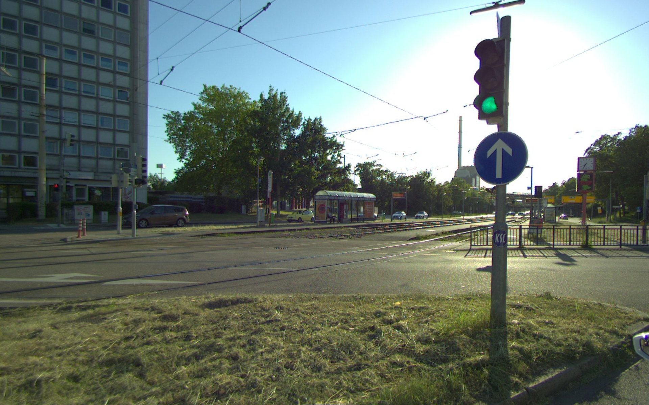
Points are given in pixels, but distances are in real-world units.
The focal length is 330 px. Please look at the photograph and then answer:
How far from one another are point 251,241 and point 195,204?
81.4 ft

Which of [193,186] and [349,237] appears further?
[193,186]

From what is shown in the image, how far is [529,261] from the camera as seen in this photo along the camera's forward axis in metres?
9.84

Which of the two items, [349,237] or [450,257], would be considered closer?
[450,257]

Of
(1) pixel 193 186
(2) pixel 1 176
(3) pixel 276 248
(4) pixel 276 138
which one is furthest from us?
(1) pixel 193 186

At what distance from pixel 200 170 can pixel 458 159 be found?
46347mm

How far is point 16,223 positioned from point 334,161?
39896 mm

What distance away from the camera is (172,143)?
50981 mm

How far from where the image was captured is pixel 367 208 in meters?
38.4

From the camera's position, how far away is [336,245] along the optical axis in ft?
43.3

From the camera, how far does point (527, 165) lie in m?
3.92

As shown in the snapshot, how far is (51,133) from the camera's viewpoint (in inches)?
1250

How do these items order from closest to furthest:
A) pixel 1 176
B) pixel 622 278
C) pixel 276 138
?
pixel 622 278
pixel 1 176
pixel 276 138

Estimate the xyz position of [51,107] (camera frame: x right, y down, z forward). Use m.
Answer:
(-26.28, -8.97, 31.73)

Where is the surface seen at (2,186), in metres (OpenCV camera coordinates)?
(-30.42, -1.68, 31.17)

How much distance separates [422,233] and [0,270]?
17390mm

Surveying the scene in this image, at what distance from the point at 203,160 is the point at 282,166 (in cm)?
1928

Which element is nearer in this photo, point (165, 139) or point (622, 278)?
point (622, 278)

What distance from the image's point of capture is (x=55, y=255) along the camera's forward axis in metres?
9.85

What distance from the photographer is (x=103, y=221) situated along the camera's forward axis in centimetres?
2606

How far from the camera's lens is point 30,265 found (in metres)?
8.20

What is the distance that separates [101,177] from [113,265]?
31.4 metres

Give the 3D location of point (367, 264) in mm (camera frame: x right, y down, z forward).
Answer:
(1126, 1589, 9177)
